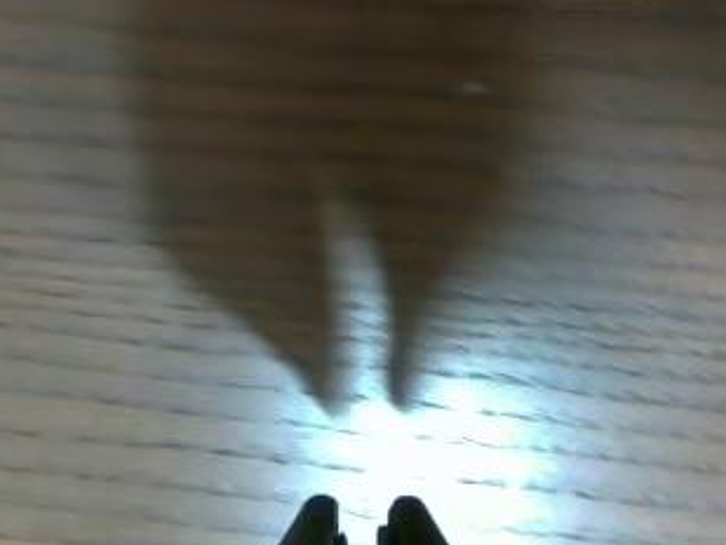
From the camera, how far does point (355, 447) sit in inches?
4.38

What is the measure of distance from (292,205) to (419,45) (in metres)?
0.025

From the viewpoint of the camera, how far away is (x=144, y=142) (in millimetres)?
93

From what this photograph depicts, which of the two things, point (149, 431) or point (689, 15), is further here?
point (149, 431)

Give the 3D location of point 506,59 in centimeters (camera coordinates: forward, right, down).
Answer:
(8.8, 1.6, -2.4)

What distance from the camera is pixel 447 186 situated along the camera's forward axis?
0.309 feet

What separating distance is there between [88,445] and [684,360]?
8.6cm

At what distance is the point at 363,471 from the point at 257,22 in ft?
0.212

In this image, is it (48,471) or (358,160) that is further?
(48,471)

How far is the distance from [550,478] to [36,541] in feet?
0.267

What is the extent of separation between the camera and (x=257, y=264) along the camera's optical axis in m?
0.099

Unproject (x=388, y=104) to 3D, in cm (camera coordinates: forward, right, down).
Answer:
(9.0, 0.3, -2.0)

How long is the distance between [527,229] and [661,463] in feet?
0.139

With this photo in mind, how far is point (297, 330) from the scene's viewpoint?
0.339ft

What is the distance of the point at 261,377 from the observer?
0.350 ft

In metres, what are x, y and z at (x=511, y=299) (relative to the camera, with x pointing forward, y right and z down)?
(0.100, 0.019, 0.004)

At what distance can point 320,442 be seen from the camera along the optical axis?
111mm

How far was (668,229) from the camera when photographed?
0.095 m

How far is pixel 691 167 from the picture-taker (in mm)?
92

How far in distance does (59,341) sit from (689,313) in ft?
0.279
